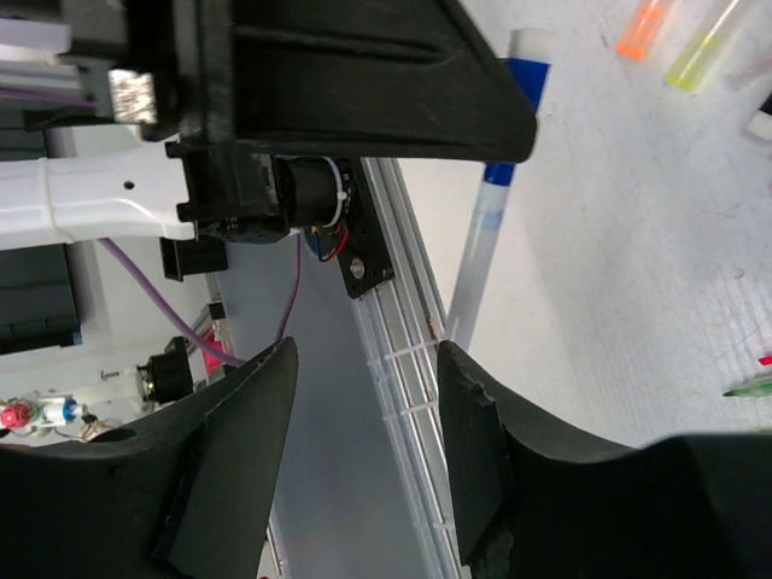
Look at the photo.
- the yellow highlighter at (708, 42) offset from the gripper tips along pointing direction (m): 0.127
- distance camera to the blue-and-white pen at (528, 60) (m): 0.121
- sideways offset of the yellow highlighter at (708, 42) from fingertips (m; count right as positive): +0.141
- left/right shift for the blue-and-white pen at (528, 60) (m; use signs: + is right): +0.043
